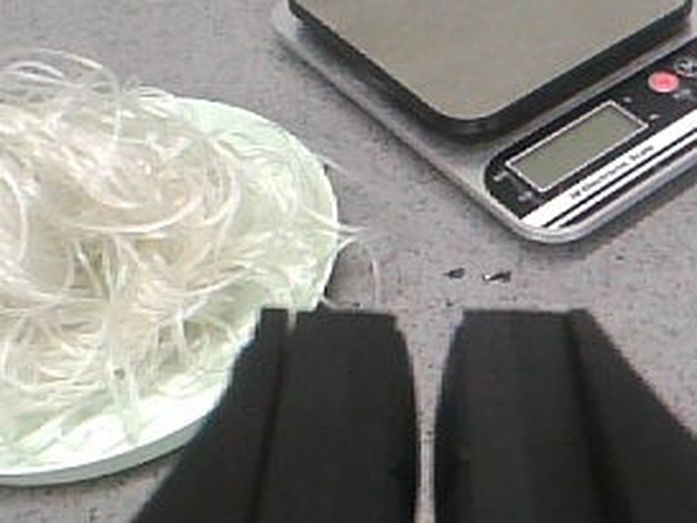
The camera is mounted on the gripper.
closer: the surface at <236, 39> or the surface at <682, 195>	the surface at <682, 195>
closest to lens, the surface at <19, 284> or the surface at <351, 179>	the surface at <19, 284>
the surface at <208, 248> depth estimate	16.8 inches
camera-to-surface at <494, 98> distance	18.7 inches
